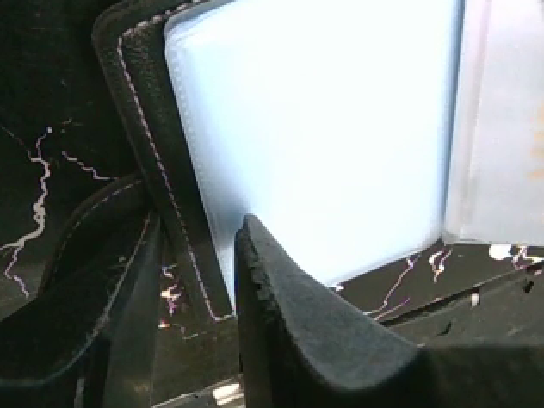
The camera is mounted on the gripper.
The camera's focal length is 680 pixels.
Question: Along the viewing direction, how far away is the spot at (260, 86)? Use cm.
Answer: It's about 12.3 cm away.

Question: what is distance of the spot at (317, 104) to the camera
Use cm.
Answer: Maybe 13.3 cm.

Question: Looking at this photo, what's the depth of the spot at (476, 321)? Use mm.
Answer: Roughly 264 mm.

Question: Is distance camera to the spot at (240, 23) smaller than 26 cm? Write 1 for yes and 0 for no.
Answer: 1

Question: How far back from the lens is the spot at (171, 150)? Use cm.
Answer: Looks like 12.8 cm.

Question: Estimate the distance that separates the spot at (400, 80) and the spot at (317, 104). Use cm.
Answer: approx 1.8 cm

